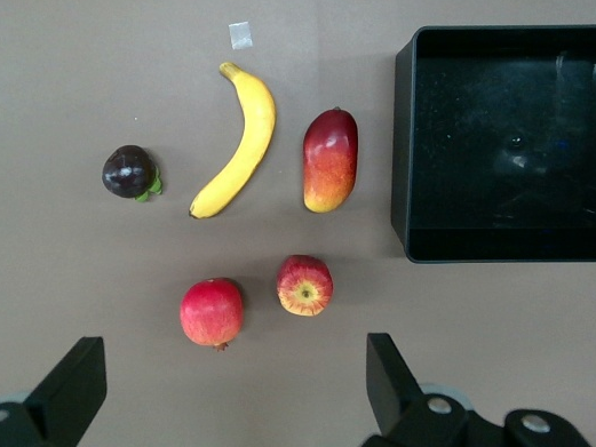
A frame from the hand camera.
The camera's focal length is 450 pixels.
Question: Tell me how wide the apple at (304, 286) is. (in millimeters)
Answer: 64mm or so.

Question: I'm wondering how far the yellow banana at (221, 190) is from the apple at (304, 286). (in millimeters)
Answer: About 148mm, straight-line.

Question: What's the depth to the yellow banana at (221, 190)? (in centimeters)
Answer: Looks like 52.1cm.

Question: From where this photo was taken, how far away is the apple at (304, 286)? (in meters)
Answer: It's 0.513m away.

